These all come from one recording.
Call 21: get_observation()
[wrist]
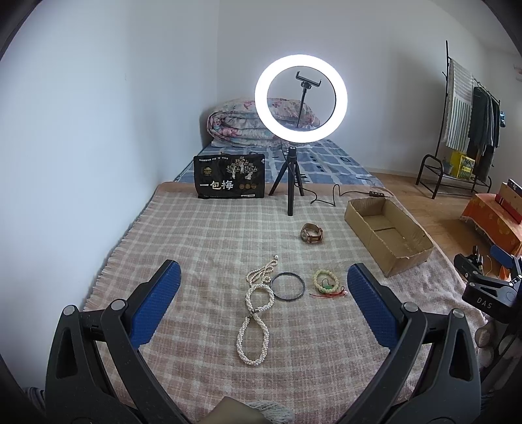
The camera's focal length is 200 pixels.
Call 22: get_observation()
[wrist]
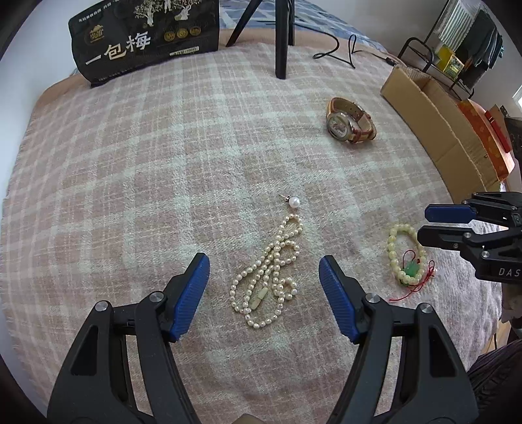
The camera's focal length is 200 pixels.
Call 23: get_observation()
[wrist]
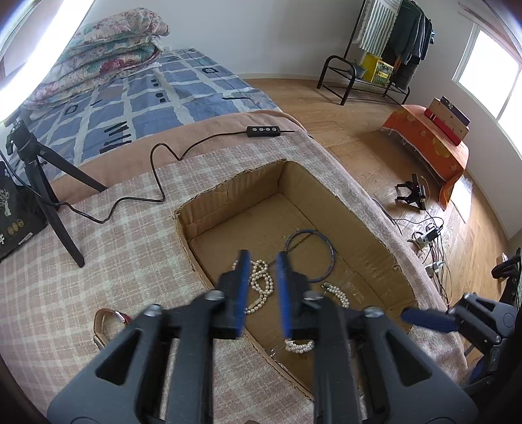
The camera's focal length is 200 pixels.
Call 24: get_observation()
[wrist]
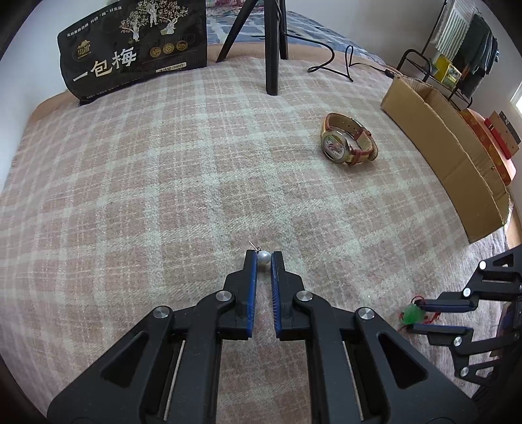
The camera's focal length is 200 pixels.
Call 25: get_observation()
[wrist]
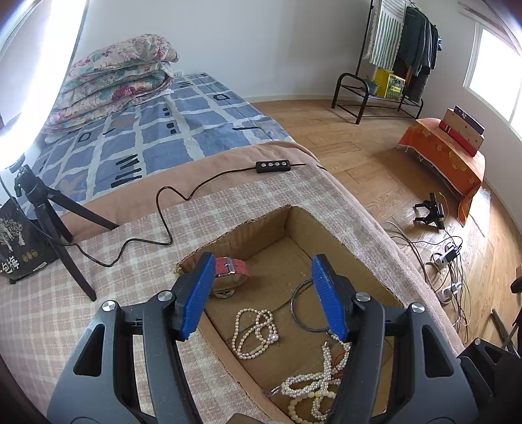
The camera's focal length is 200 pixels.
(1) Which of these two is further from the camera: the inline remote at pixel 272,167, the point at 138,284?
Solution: The inline remote at pixel 272,167
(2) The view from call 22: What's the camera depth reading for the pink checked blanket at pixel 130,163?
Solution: 15.4 cm
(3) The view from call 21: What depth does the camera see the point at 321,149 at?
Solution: 134.8 cm
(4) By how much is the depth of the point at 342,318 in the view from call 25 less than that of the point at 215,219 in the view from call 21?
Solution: 50.0 cm
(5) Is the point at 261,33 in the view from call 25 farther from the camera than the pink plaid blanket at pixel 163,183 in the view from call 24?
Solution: Yep
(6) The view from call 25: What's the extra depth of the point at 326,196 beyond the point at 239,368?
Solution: 19.7 cm
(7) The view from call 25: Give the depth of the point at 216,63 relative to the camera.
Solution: 111.1 cm
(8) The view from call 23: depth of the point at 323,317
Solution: 6.4 cm
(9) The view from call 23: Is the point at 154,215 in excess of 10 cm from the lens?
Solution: Yep
